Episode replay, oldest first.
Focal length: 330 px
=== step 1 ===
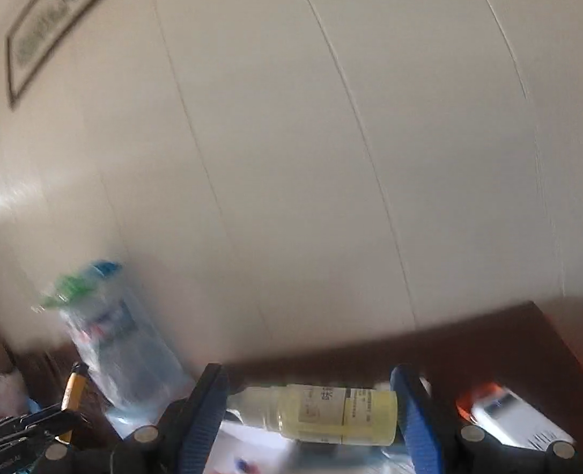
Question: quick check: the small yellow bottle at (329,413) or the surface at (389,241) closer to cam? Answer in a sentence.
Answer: In the comparison between the small yellow bottle at (329,413) and the surface at (389,241), the closer to the camera is the small yellow bottle at (329,413).

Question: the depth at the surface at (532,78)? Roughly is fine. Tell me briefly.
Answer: The surface at (532,78) is at a depth of 19 inches.

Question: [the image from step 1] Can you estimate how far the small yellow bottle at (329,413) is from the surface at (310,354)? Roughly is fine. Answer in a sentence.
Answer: From the surface at (310,354) to the small yellow bottle at (329,413) it is 26 inches.

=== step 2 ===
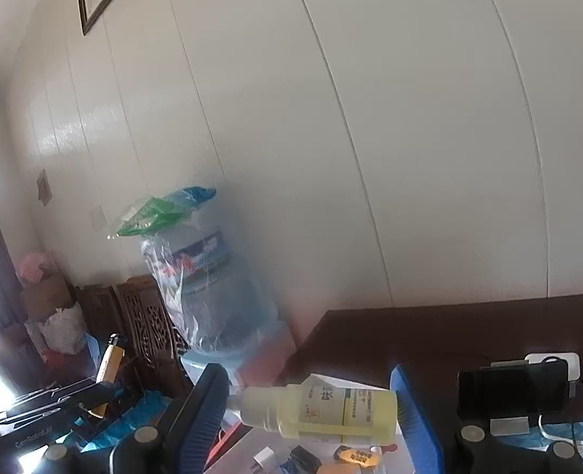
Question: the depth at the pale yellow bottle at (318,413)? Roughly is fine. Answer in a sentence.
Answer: Relative to the camera, the pale yellow bottle at (318,413) sits at a depth of 4 inches.

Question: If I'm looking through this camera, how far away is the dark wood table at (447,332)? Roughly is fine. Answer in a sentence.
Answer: The distance from the camera to the dark wood table at (447,332) is 21 inches.

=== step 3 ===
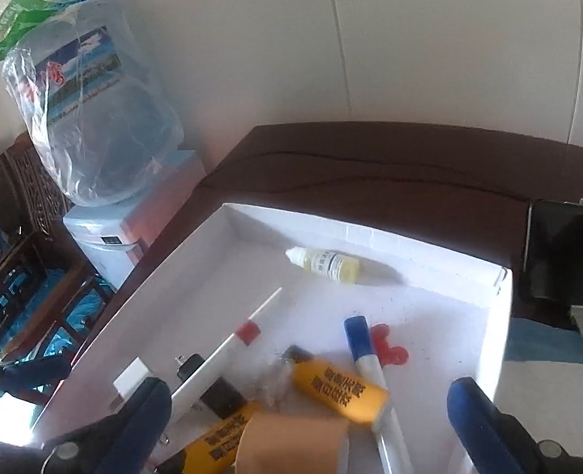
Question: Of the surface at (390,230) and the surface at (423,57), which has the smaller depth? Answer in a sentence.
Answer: Comparing the surface at (390,230) with the surface at (423,57), the nearer to the camera is the surface at (390,230).

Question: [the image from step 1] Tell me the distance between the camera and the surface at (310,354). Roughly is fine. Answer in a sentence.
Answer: The distance between the lens and the surface at (310,354) is 28 inches.

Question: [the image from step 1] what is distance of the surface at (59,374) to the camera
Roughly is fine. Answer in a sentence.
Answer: Measured from the camera, the surface at (59,374) is 45 inches away.

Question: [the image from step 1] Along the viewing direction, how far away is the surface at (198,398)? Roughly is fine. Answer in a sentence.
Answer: The picture puts the surface at (198,398) at a depth of 3 inches.

